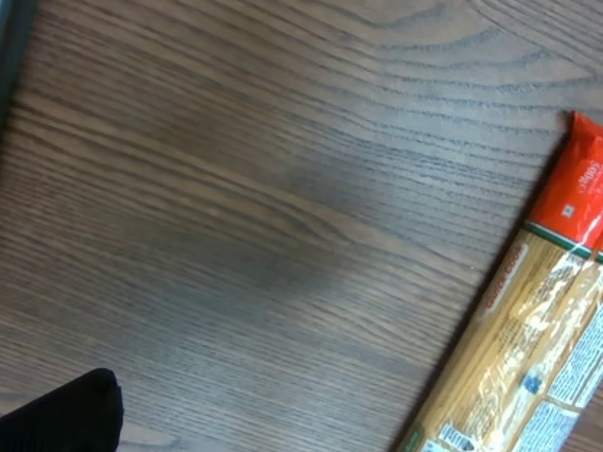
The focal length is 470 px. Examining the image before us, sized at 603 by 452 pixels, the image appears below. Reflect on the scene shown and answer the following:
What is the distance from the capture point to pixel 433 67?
0.243 metres

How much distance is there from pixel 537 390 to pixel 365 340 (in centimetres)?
9.9

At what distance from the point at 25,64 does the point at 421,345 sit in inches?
10.20

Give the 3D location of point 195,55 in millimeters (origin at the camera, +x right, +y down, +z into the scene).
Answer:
(-53, -87, 248)

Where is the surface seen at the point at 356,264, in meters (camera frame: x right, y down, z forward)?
(0.032, 0.022, 0.266)

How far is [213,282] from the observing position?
0.271 m

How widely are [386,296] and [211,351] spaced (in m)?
0.106

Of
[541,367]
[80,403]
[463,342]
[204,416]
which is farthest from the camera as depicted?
[204,416]

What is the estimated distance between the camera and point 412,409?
11.08 inches

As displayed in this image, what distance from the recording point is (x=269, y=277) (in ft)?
0.882

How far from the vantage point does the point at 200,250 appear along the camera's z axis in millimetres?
267

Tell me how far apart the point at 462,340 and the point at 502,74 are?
15.0 centimetres

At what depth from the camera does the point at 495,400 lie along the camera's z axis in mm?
245

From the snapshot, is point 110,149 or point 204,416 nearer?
point 110,149

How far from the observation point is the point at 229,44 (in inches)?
9.70

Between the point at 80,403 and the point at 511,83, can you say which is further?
the point at 511,83

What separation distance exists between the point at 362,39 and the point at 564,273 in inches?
6.39

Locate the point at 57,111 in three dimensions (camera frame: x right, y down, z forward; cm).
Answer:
(-12.3, -5.8, 25.7)

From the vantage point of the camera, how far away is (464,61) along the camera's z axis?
24.2 cm

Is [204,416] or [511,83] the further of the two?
[204,416]

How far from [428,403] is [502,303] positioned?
0.244ft

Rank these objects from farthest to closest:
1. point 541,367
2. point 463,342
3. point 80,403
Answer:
1. point 463,342
2. point 541,367
3. point 80,403

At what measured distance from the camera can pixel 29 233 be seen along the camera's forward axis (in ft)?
0.883
